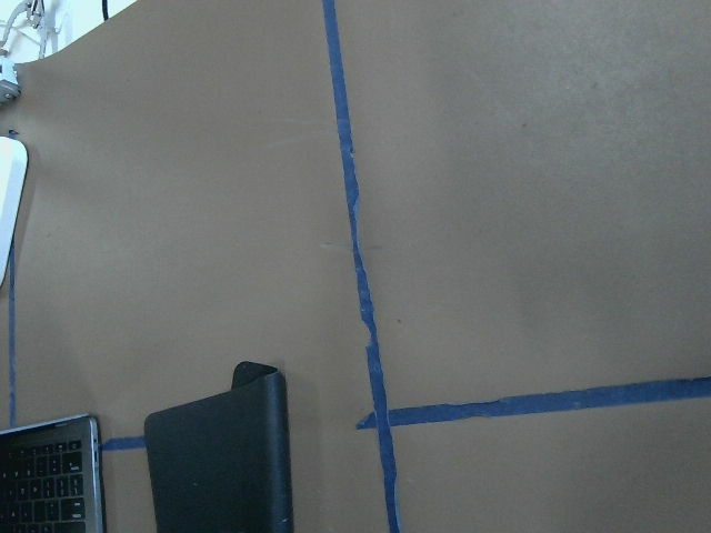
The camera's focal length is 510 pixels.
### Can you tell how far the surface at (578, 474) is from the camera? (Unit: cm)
~26.5 cm

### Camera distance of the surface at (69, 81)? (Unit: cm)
~52.1 cm

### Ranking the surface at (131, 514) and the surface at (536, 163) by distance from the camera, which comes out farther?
The surface at (131, 514)

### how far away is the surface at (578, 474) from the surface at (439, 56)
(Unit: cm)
~26.0 cm

